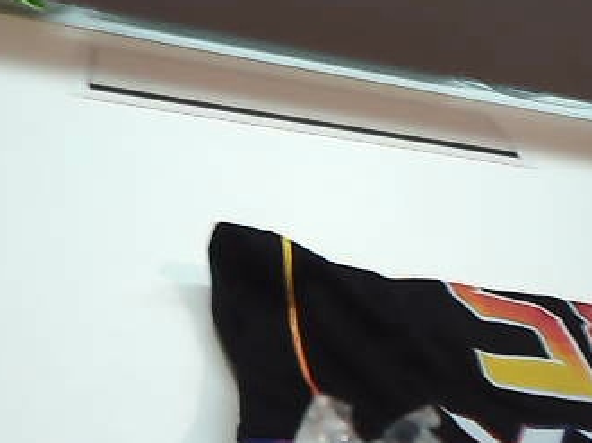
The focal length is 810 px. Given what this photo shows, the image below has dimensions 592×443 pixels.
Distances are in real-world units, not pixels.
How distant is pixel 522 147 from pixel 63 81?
1.328 ft

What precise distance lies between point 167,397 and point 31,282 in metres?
0.099

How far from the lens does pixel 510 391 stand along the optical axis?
0.408m

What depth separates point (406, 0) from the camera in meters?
0.745

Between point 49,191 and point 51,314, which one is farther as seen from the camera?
point 49,191

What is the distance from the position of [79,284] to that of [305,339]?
11.6cm

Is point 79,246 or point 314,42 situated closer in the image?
point 79,246

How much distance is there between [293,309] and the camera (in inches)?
16.37

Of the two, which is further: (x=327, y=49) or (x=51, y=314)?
(x=327, y=49)

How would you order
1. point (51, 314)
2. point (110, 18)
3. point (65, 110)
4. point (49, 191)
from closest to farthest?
point (51, 314) → point (49, 191) → point (65, 110) → point (110, 18)

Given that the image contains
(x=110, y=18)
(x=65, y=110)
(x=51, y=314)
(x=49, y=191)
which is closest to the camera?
(x=51, y=314)

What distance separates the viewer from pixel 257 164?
578 mm

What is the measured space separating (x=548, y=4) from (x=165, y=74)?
0.371 metres

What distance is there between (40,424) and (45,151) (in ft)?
0.765

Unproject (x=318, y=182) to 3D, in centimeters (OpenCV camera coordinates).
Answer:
(1.6, -2.8, 57.5)

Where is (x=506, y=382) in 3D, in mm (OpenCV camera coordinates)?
(106, 81, 413)

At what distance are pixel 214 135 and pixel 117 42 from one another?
178 mm

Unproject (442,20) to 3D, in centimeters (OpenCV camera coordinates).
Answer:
(13.9, -19.2, 76.1)

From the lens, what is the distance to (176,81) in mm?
672

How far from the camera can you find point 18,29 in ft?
2.263

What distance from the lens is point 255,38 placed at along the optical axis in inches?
29.57

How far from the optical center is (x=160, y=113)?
613 mm

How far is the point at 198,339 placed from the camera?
15.74 inches
